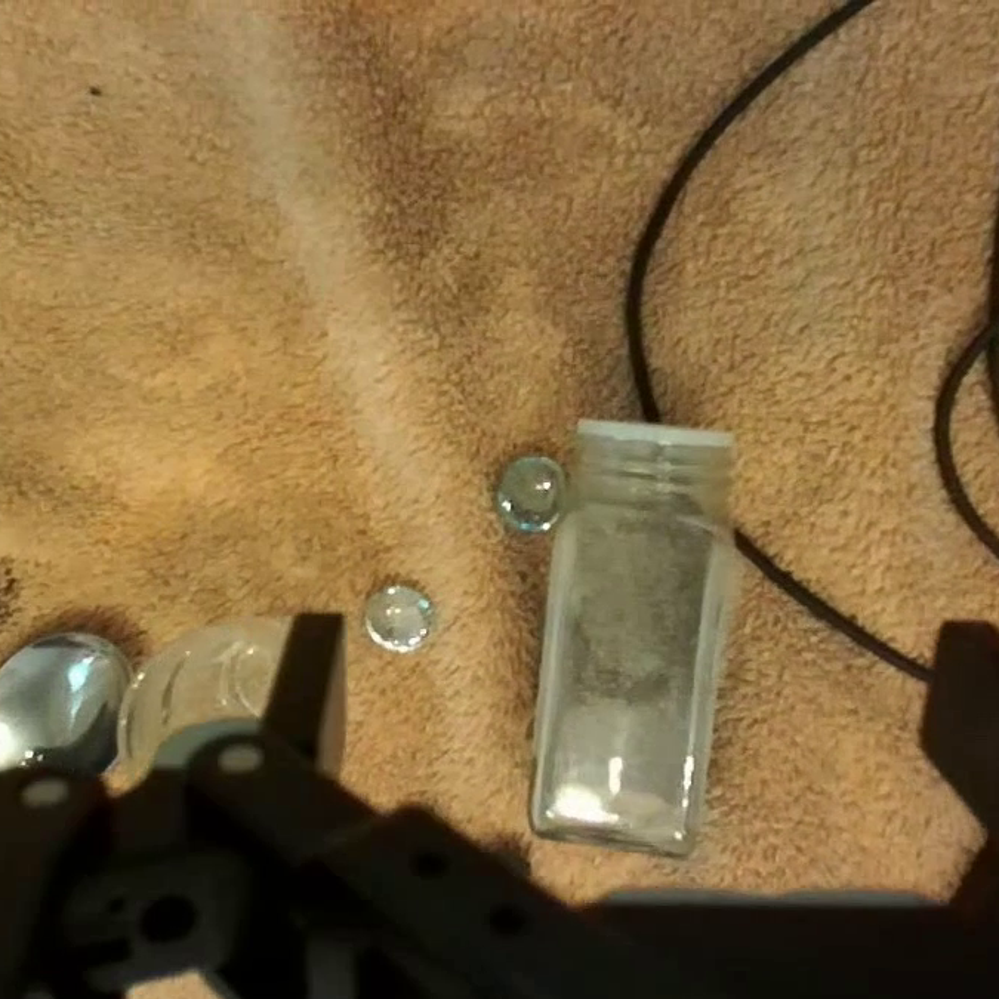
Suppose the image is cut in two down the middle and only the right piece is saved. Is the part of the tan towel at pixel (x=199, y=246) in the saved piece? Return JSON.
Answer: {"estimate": "no"}
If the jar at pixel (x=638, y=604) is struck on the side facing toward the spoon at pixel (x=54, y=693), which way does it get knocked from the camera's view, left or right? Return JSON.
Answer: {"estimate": "right"}
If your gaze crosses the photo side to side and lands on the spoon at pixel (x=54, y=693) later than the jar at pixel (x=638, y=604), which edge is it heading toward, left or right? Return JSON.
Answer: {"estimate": "left"}
